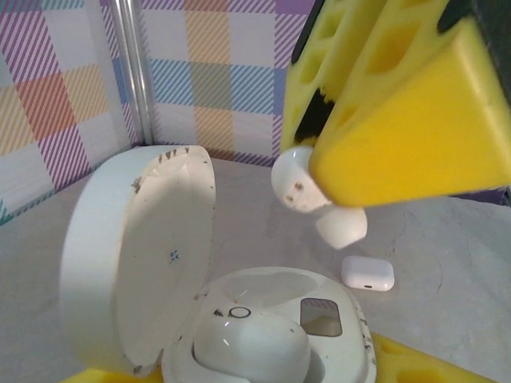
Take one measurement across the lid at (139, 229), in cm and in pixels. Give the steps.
Physical span ≈ 3.6 cm
Edge pixels: (118, 371), (152, 146)
Span in the image = √((152 − 118)² + (371 − 146)²) = 228 px
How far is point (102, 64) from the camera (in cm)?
67.2
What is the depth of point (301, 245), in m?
0.478
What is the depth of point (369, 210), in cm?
55.8
